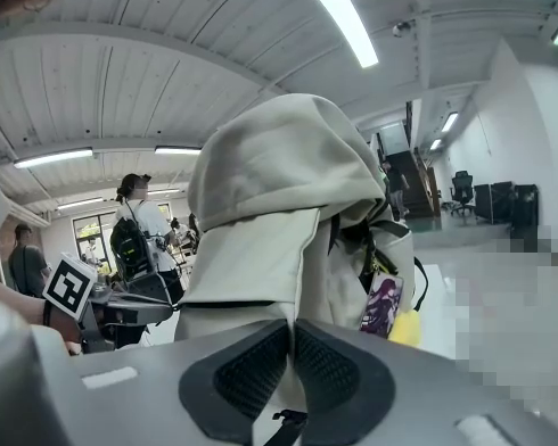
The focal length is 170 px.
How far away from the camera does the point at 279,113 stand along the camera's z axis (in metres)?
0.15

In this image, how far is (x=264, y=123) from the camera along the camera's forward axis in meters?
0.16

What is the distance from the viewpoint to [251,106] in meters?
2.59

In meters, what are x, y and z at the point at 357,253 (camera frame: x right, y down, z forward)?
(0.094, 0.036, 0.191)

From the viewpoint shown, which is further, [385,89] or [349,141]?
[385,89]

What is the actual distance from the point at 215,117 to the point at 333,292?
11.140ft

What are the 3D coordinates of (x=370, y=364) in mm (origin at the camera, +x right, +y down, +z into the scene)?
(36, 57, 50)

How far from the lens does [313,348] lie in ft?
0.26

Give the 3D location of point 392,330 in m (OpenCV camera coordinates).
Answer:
(0.131, 0.124, 0.152)

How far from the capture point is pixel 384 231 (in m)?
0.20

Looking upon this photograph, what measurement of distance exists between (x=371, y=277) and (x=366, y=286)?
0.01 m

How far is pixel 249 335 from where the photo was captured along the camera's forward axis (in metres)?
0.08

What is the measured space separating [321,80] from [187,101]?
2058mm

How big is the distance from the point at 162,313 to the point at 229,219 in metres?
0.19

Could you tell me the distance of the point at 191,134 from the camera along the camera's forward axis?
3012 millimetres

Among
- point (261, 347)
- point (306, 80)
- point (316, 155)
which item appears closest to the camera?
point (261, 347)

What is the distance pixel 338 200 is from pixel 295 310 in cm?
9.3

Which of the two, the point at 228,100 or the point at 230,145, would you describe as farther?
the point at 228,100

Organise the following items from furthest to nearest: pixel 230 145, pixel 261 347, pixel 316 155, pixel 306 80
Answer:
pixel 306 80 → pixel 230 145 → pixel 316 155 → pixel 261 347

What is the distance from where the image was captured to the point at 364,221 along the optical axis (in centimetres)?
19.7

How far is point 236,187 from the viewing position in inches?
7.15

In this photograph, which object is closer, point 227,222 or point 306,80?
point 227,222

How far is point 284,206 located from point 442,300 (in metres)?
0.36
